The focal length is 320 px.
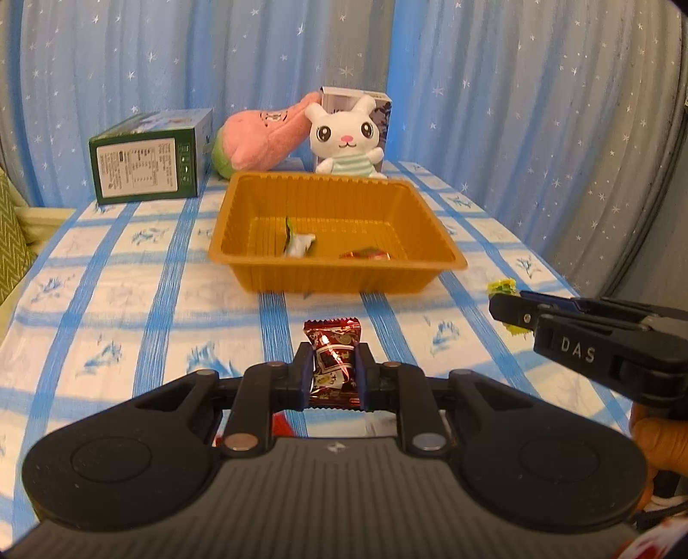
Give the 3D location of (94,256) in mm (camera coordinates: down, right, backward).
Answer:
(-23, -340, -360)

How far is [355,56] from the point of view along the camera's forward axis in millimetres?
646

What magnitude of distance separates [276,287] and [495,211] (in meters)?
0.816

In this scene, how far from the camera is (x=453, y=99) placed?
2.448ft

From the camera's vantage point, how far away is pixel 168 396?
0.078 m

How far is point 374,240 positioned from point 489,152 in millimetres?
604

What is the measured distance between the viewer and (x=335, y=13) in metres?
0.579

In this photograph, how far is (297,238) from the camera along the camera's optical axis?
0.402 m

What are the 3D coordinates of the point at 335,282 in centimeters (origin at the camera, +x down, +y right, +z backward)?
(1.1, 0.0, -35.3)

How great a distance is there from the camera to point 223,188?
0.570 meters

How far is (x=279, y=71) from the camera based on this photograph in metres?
0.738

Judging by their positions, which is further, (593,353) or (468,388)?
(593,353)

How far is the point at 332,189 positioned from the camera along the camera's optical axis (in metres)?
0.477

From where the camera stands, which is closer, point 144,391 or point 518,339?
point 144,391

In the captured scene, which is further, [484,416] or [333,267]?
[333,267]

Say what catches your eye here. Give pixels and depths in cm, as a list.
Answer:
- green box (145,165): 46.2 cm
- white-green wrapper (298,242): 39.6 cm
- red wrapped candy (333,357): 14.2 cm
- blue checked cloth (107,301): 30.5 cm
- carton (379,107): 56.3 cm
- pink plush (262,137): 55.7 cm

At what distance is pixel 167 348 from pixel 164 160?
13.87 inches

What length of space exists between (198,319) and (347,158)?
1.223 ft
